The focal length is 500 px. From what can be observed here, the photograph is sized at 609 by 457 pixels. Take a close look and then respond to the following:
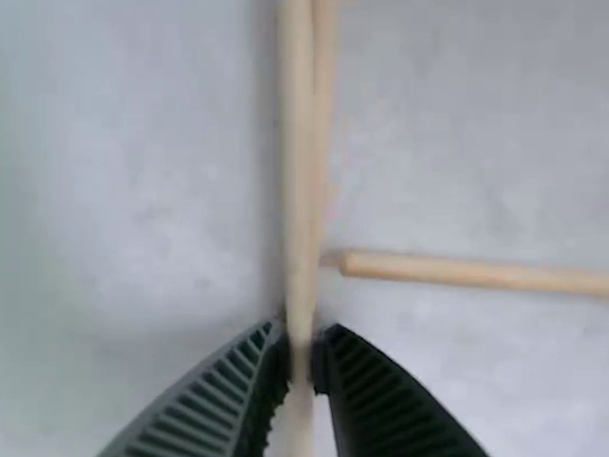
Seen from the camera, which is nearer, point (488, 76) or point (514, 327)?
point (488, 76)

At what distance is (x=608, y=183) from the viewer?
10.7 centimetres

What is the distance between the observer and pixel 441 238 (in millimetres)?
114

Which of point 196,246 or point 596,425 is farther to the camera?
point 596,425

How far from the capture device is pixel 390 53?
9.7cm

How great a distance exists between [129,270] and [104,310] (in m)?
0.013

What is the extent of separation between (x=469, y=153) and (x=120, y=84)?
0.233ft

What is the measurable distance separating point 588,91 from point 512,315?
0.055 metres

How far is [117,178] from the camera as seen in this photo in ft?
0.352

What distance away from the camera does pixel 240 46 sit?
0.096m

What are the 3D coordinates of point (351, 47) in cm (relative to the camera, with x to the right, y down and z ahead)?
(0.9, -3.4, 9.7)

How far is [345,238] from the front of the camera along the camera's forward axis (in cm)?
11.4

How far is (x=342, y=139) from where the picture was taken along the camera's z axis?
10.5cm

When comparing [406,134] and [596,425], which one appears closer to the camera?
[406,134]

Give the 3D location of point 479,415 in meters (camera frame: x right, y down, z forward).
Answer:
(0.048, 0.051, 0.137)

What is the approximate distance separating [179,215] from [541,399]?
0.350 ft

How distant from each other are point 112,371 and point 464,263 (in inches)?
3.61

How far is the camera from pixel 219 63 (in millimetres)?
97

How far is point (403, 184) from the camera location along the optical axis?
0.356 feet

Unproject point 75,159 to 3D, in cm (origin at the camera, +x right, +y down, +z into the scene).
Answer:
(-4.7, -1.4, 10.5)

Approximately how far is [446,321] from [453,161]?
42 mm
